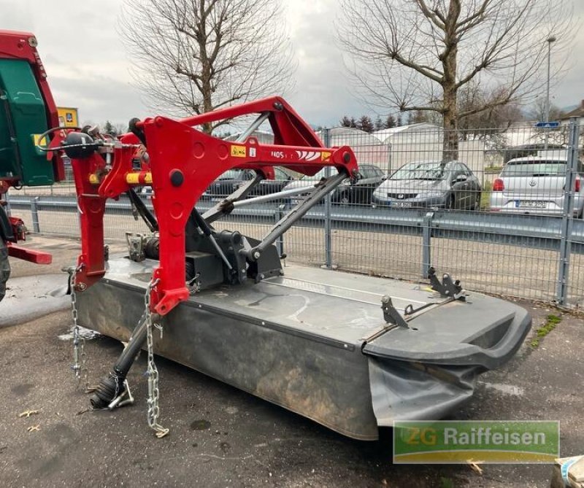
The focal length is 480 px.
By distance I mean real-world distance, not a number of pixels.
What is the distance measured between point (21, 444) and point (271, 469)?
4.98 feet

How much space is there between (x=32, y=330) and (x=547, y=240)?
532 centimetres

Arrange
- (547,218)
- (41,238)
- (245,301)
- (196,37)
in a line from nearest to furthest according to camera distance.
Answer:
(245,301)
(547,218)
(41,238)
(196,37)

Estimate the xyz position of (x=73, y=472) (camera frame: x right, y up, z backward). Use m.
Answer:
(-1.17, -1.22, -2.58)

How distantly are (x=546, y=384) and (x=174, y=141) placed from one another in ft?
10.00

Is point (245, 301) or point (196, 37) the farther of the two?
point (196, 37)

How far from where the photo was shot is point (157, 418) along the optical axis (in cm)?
301

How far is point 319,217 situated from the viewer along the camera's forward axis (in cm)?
677

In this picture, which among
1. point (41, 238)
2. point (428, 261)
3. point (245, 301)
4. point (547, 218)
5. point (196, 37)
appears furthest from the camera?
point (196, 37)

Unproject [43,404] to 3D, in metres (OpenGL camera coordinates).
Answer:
(-1.70, -1.10, -3.31)

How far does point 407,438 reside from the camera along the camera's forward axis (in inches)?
102

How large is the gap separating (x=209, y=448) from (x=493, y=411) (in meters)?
1.81

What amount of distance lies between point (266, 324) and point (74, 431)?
1.36 m

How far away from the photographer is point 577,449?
2.72 metres

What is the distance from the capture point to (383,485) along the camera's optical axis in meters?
2.46

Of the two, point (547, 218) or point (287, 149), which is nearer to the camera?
point (287, 149)

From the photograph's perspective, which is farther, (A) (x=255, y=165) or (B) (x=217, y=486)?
(A) (x=255, y=165)

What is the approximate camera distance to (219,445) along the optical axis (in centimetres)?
280

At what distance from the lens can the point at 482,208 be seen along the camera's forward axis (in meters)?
5.42

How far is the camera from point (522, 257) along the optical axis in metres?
5.41

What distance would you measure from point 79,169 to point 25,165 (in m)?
1.46

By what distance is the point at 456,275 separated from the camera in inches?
247

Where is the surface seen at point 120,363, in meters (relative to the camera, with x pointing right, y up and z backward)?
(-1.11, -0.78, -3.15)
